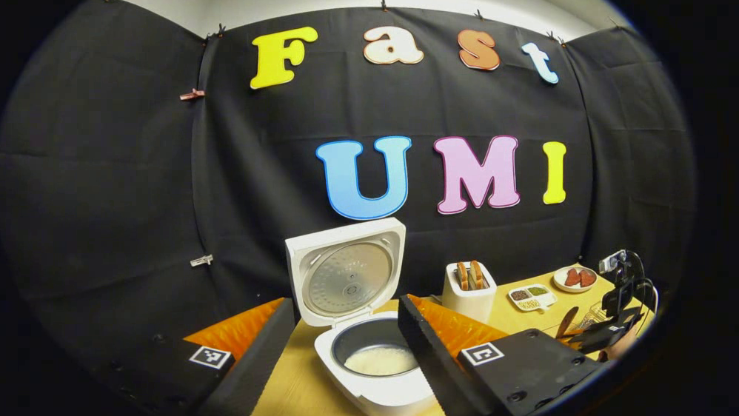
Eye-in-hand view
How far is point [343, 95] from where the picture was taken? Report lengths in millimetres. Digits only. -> 754
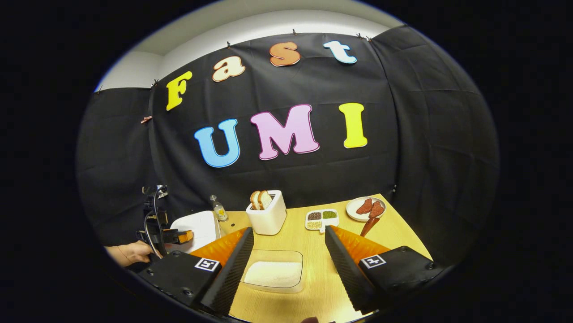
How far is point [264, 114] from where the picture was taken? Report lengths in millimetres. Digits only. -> 784
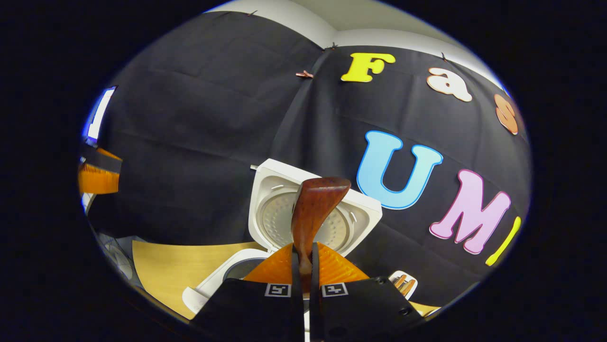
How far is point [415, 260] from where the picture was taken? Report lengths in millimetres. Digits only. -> 403
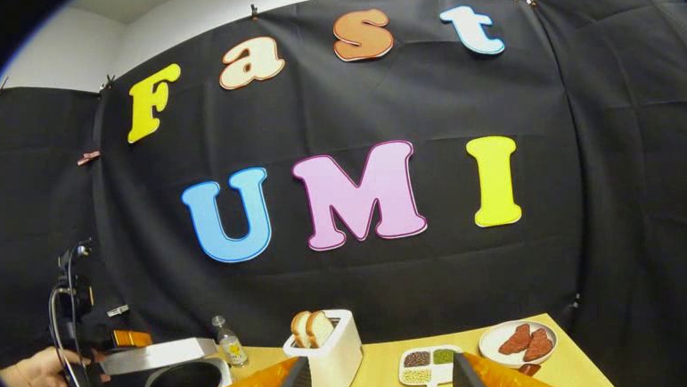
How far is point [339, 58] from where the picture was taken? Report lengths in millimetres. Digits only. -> 852
